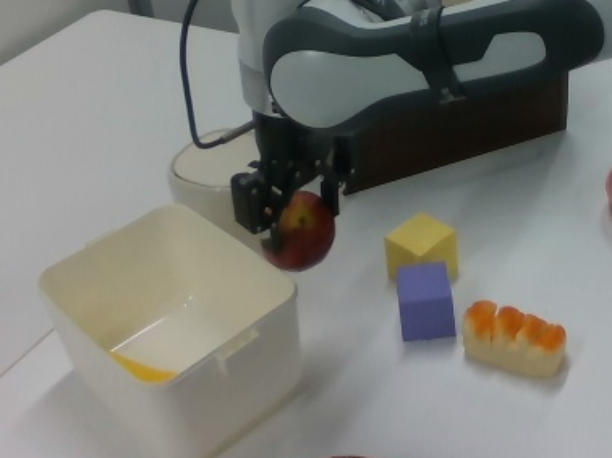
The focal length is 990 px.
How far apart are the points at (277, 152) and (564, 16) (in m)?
0.350
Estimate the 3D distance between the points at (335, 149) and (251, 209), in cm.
12.4
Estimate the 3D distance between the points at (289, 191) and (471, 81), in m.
0.310
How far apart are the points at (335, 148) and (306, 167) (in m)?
0.058
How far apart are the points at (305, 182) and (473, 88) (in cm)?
31.6
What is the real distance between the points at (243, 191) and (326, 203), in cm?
13.7
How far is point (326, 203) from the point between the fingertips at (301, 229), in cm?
3.9
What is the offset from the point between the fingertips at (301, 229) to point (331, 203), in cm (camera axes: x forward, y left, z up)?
1.0, -2.9, 2.6
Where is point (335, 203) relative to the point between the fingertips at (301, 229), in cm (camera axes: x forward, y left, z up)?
0.4, -3.5, 2.6
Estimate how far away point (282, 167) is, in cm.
92.8
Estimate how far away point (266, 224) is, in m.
0.950
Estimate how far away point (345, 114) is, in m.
0.725
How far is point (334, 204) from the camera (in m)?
1.017
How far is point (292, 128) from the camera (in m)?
0.885
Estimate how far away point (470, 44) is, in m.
0.668
